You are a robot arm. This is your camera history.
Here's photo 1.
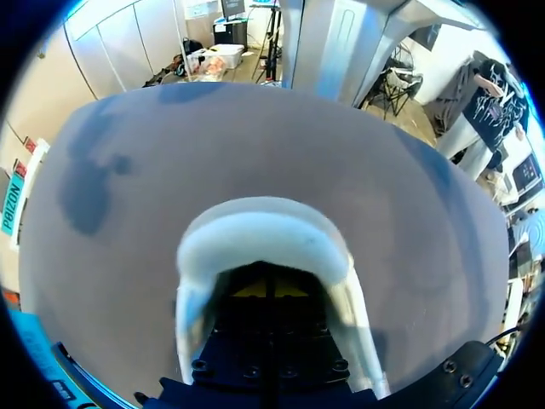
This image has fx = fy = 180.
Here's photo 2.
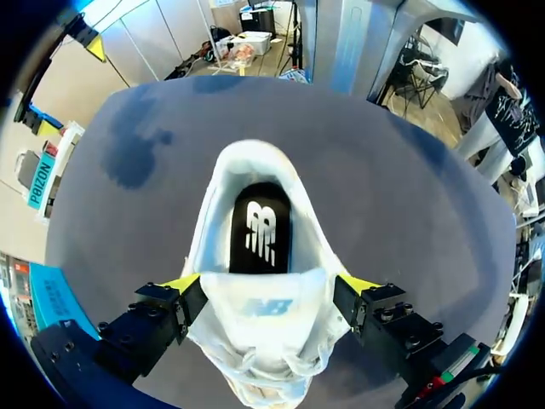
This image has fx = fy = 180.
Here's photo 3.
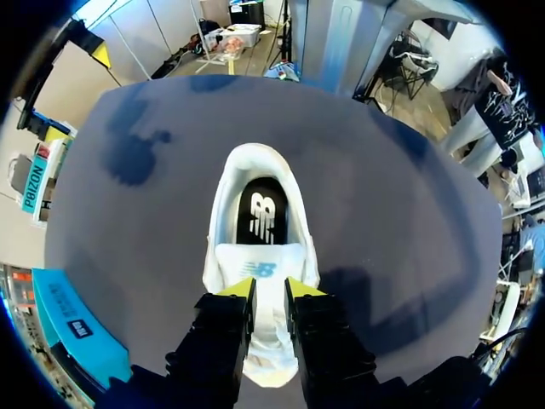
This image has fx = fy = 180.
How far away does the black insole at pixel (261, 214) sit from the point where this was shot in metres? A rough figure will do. 0.19 m.
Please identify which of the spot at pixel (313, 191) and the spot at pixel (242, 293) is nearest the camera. The spot at pixel (242, 293).
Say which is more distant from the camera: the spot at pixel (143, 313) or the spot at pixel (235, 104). The spot at pixel (235, 104).
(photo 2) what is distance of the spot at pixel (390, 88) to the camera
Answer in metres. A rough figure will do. 1.28 m.
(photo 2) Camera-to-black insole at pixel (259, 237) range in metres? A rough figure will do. 0.16 m.
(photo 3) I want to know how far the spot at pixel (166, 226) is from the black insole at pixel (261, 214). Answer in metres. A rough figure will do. 0.16 m.
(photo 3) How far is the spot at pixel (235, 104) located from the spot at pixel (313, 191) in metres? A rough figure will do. 0.22 m.
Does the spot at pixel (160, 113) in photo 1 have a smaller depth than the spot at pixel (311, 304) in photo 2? No.
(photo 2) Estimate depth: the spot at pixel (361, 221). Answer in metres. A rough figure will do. 0.20 m.
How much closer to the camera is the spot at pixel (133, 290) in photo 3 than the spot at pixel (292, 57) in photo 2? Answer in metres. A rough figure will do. 0.62 m.
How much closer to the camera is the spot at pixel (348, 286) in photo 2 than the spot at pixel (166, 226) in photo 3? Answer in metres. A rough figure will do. 0.17 m.
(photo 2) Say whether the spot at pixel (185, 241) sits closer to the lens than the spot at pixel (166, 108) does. Yes.
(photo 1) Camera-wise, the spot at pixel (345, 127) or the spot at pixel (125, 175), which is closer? The spot at pixel (125, 175).
